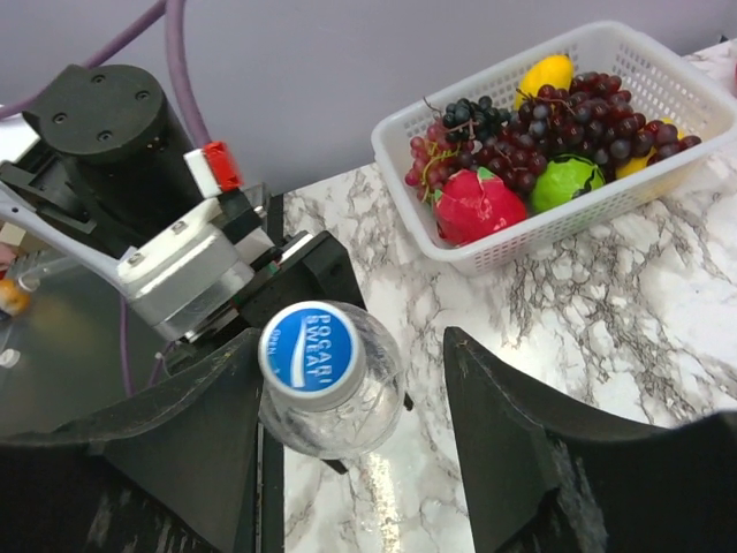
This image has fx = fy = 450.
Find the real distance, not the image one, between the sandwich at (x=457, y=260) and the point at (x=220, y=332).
The camera can't see the sandwich from here.

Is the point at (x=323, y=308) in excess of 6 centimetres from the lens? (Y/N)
Y.

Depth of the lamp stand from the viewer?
There isn't a lamp stand in this view.

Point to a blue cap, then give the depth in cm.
(x=311, y=356), 12.3 centimetres

